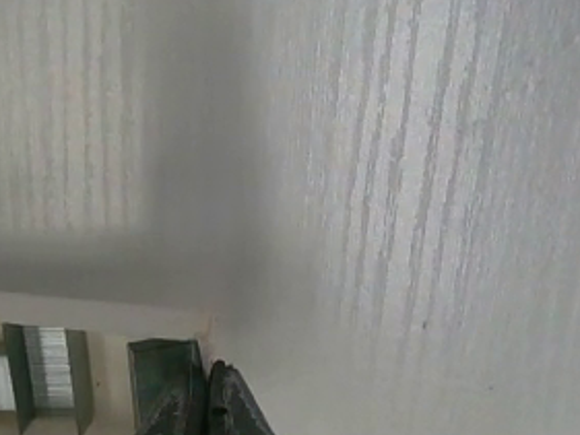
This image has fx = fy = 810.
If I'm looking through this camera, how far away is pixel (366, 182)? Pixel (366, 182) sits about 0.151 m away.
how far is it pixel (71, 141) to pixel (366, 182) ~0.054 m
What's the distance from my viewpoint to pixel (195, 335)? That's 0.138 m.
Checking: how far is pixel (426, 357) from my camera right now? It's 0.165 m away.
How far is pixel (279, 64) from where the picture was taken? Around 0.142 m.
